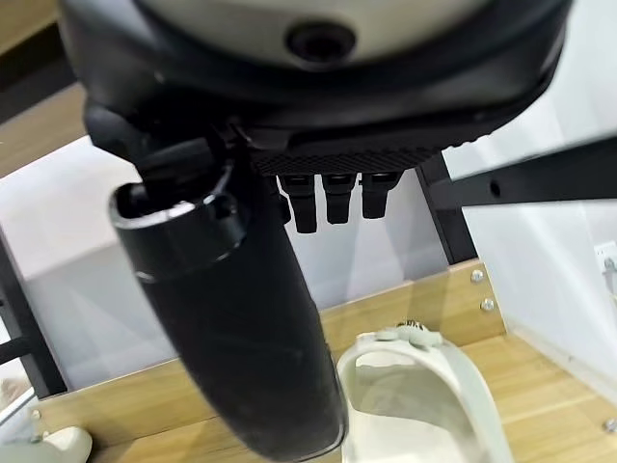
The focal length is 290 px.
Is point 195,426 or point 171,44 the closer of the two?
point 171,44

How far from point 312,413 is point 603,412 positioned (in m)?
0.239

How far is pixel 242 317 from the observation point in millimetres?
60

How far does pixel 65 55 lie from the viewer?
0.167m

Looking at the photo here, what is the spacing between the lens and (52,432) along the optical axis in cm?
36.5

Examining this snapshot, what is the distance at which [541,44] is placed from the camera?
3.8 cm

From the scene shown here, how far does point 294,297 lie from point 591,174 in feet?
0.258

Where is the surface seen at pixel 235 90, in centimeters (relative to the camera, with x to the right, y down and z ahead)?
(-1.1, -2.3, 4.5)

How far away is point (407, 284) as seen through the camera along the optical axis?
0.284 meters

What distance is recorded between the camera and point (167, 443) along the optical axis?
33.7 centimetres

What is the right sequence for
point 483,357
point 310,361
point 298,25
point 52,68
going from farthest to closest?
point 483,357 → point 52,68 → point 310,361 → point 298,25

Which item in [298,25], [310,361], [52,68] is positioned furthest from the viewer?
[52,68]

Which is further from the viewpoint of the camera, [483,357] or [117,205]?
[483,357]

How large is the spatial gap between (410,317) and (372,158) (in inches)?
9.91

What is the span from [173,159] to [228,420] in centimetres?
6.4

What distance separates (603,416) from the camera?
18.9cm

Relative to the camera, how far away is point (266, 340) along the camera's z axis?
0.064m

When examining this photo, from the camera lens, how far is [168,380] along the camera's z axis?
33.5cm

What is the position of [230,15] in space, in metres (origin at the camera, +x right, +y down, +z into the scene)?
(-0.010, -0.029, 0.038)

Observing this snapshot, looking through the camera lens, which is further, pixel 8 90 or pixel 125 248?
pixel 8 90

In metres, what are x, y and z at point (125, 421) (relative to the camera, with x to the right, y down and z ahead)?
(-0.221, 0.218, 0.352)

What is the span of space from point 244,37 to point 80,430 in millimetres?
496
